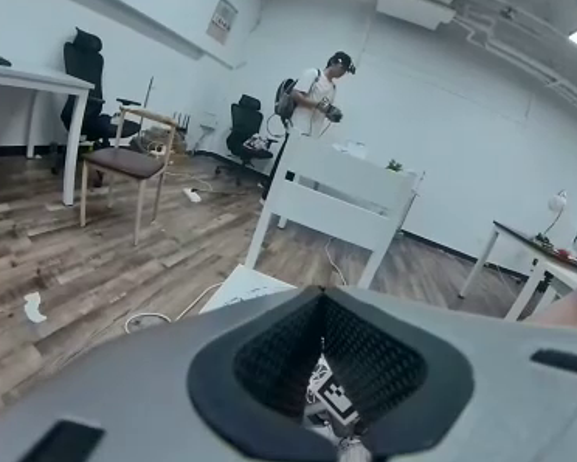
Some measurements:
i need the depth for the spot at pixel (472, 193)
=> Around 2.64 m.
i need the depth for the spot at pixel (461, 143)
=> Around 2.48 m.
i need the depth for the spot at pixel (256, 55)
=> Around 2.95 m.
i need the depth for the spot at pixel (118, 200)
=> Around 1.55 m.
i need the depth for the spot at pixel (135, 163)
=> Around 1.15 m.
i need the depth for the spot at pixel (388, 231)
=> Around 0.62 m.
What's the depth of the spot at pixel (453, 262) in this frame?
=> Around 2.65 m.
I want to know how far the spot at pixel (135, 163) is from the spot at pixel (256, 55).
=> Around 2.96 m.
